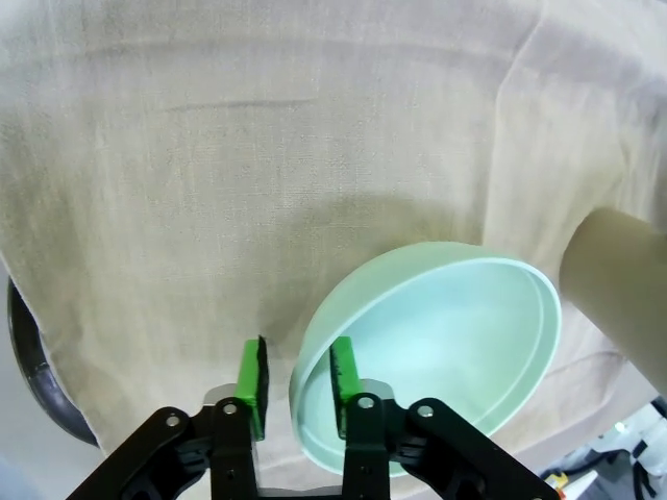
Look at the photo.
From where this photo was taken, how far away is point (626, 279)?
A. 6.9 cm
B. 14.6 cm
B. 14.6 cm
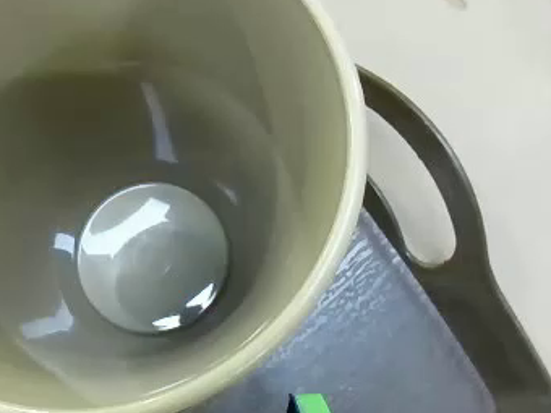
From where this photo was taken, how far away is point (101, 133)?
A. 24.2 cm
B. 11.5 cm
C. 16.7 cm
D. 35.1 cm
C. 16.7 cm
